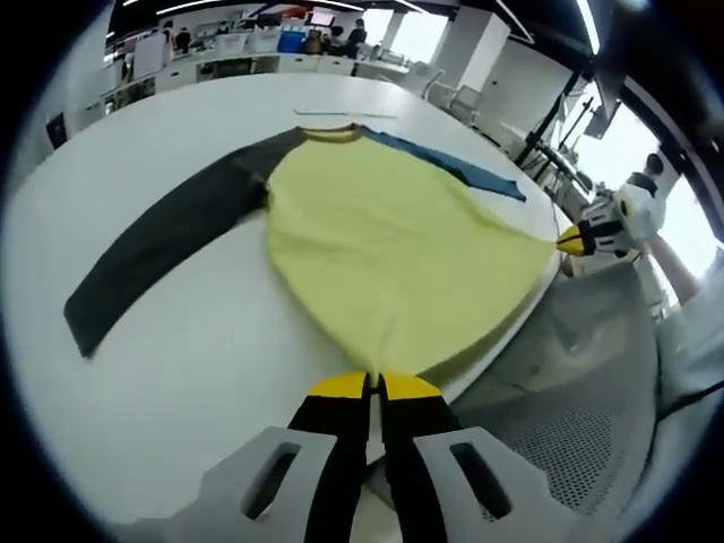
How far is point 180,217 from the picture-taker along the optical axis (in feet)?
0.65

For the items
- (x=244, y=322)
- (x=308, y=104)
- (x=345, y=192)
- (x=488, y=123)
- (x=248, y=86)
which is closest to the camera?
(x=244, y=322)

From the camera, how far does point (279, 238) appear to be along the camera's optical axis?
218 mm

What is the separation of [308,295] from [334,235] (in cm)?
6.8

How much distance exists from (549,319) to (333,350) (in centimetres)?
31.5

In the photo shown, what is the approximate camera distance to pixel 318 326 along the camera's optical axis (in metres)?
0.18

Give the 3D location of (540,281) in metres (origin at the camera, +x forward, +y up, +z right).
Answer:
(0.325, -0.020, 0.275)

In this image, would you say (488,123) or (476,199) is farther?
(488,123)

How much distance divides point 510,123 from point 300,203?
5.24m

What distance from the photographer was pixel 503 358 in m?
0.23

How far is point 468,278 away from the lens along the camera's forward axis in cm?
24.9

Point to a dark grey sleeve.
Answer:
[164,242]

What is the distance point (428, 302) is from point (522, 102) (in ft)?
17.38

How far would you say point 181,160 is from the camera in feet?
0.84

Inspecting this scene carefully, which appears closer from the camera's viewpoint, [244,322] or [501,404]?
[244,322]

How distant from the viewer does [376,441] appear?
0.14m

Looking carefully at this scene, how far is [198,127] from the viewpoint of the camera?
324mm

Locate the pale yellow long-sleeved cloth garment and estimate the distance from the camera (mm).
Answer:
(390, 242), 249 mm

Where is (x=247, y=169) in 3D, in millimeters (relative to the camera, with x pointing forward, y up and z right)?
(270, 134, -169)

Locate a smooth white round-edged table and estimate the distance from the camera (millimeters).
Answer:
(205, 339), 148 millimeters
